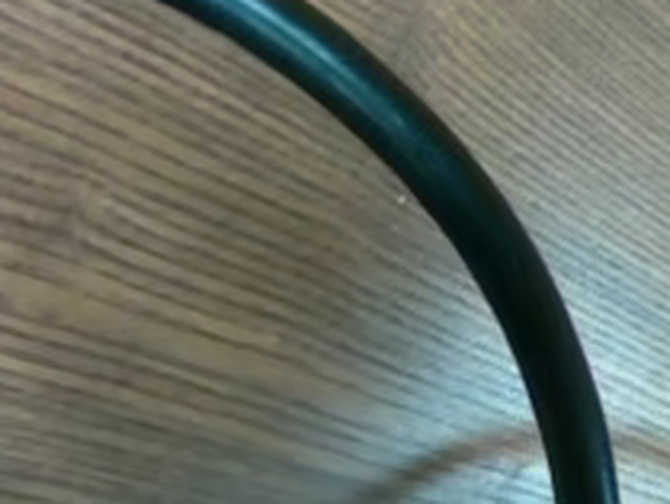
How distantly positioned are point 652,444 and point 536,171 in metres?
0.076

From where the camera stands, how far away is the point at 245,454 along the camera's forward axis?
0.186 meters

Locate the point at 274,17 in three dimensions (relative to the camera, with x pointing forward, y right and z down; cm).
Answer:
(8.1, -0.4, -1.7)

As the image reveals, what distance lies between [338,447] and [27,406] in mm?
53

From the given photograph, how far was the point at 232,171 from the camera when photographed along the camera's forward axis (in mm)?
174

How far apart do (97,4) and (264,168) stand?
0.034 meters

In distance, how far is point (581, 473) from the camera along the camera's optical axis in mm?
85

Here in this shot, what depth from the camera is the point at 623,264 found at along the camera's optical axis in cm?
21.6

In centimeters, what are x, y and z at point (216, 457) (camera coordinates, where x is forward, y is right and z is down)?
(18.4, -1.9, 3.5)

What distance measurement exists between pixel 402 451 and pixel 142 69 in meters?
0.083

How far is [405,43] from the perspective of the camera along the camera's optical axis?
7.19 inches

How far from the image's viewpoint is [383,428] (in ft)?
0.648

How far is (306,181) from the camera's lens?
0.180 m

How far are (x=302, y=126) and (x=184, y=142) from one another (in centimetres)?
1.9

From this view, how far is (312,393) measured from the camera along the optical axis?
7.44 inches

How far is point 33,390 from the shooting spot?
16.8 cm

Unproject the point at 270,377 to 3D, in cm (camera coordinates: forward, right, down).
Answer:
(18.5, -1.0, 2.2)

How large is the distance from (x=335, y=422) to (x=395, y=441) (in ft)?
0.046
